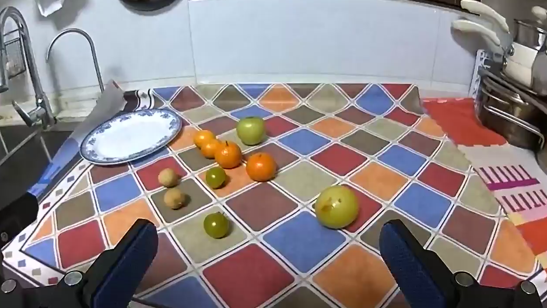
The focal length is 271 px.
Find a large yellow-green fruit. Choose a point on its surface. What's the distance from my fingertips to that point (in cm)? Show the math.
Where the fingertips would meet: pixel (270, 214), depth: about 12.9 cm
Large yellow-green fruit: pixel (337, 207), depth: about 27.3 cm
Ahead = object depth - fingertip depth = 27.3 - 12.9 = 14.4 cm
Right of the fingertips: about 7.2 cm
Down from the fingertips: about 3.4 cm
Total distance = sqrt(ahead^2 + right^2 + down^2) = sqrt(14.4^2 + 7.2^2 + 3.4^2) = 16.5 cm
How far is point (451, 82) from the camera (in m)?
0.575
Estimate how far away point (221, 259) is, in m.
0.260
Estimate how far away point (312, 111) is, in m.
0.571
